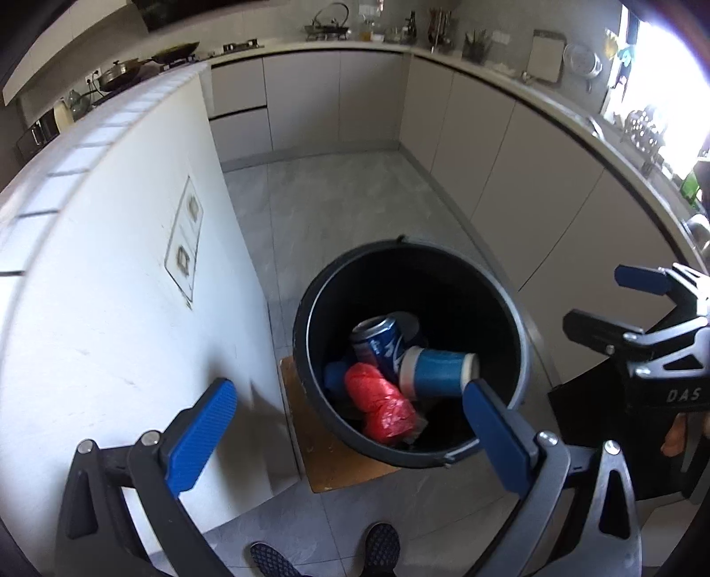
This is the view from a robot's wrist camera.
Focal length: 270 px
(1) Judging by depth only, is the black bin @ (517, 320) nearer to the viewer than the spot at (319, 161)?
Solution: Yes.
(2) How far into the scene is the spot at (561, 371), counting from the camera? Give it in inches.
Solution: Around 30.9 in.
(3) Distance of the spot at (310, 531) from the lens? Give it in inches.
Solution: Around 24.3 in.
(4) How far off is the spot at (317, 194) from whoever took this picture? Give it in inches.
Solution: Around 54.1 in.
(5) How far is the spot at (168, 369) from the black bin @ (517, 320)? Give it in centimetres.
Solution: Around 34.9 cm.
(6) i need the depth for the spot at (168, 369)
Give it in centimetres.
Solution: Around 20.1 cm.
